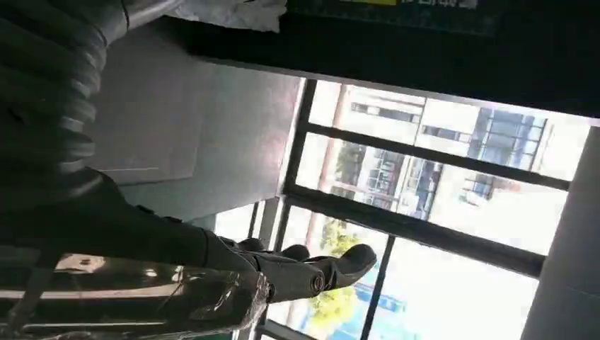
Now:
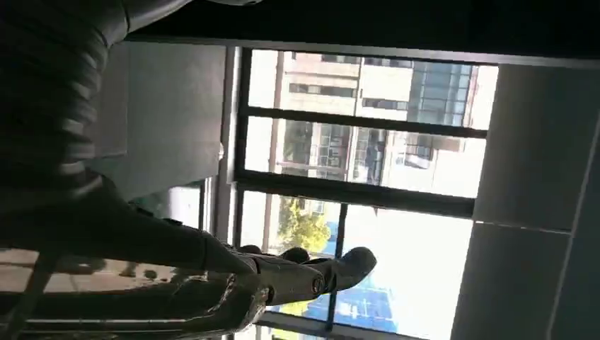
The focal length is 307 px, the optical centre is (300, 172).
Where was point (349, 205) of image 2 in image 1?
[396, 239]
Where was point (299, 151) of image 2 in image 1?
[349, 171]
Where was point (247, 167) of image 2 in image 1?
[297, 182]
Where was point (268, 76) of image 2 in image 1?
[331, 94]
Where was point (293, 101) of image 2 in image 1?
[352, 121]
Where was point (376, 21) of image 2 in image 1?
[499, 74]
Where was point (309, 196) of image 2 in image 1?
[353, 220]
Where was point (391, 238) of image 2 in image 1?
[437, 278]
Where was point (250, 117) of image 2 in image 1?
[308, 134]
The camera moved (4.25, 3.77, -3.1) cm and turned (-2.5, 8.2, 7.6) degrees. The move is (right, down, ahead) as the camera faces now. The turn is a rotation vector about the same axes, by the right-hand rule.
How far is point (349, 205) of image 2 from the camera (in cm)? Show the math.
Same point in image 1: (396, 239)
Lens distortion: small
Corrected for the turn = (396, 239) rotated by (2.5, -8.2, -7.6) degrees = (356, 213)
Shift in y = 213 - 205 = 8 px, too small to triangulate
Depth by eye: about 253.0 cm
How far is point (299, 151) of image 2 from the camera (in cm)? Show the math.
Same point in image 1: (349, 171)
Lens distortion: small
Corrected for the turn = (349, 171) rotated by (2.5, -8.2, -7.6) degrees = (303, 154)
Shift in x = 303 - 299 = 4 px, too small to triangulate
Depth by eye: about 257.4 cm
